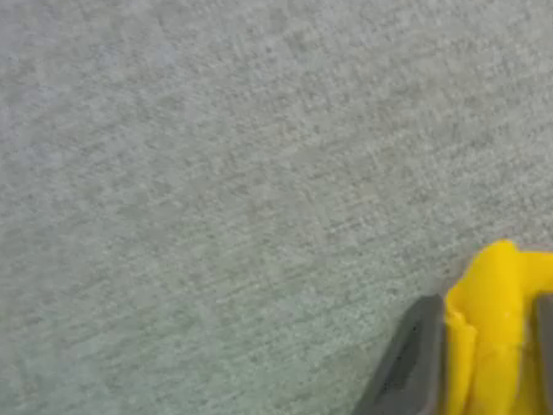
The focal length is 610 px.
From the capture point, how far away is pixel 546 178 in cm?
10.7

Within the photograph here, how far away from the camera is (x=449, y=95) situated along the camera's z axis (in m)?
0.114

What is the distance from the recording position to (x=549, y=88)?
0.360 feet

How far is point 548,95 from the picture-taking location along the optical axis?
0.360ft

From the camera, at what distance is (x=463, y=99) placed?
0.113m

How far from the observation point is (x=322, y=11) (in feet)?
0.397

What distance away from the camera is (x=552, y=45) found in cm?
11.1
